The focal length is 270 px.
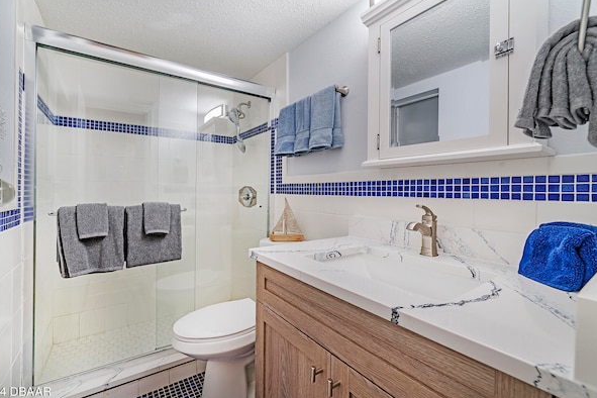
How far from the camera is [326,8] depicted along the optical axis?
154cm

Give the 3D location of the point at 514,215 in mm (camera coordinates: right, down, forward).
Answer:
(712, 54, 920)

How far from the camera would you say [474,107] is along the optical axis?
38.0 inches

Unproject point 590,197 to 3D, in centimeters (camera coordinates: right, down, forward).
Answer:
(80, 0, 77)

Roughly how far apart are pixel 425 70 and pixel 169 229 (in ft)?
5.56

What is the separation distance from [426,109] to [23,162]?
1.86m

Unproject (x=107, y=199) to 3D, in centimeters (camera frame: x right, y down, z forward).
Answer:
(-116, 0, 163)

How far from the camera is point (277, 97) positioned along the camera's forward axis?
212cm

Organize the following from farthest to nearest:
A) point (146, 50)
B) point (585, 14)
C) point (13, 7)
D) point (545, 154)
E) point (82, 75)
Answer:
point (146, 50) → point (82, 75) → point (13, 7) → point (545, 154) → point (585, 14)

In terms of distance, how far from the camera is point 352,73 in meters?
1.51

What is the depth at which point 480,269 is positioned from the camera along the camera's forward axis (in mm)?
880

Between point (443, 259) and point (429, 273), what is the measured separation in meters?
0.08

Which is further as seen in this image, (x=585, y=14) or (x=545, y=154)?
(x=545, y=154)

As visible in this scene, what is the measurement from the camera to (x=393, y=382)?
0.62 meters

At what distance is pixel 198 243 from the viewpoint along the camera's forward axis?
2095 millimetres

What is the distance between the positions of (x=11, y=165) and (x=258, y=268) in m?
1.12

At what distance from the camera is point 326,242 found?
1.34 m

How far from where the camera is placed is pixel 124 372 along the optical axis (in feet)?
5.08

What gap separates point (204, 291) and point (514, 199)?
6.64 ft

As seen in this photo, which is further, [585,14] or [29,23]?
[29,23]

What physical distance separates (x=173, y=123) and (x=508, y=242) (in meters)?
2.05

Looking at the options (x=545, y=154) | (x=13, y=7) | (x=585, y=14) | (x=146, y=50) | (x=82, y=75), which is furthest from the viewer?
(x=146, y=50)

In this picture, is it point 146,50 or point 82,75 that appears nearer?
point 82,75
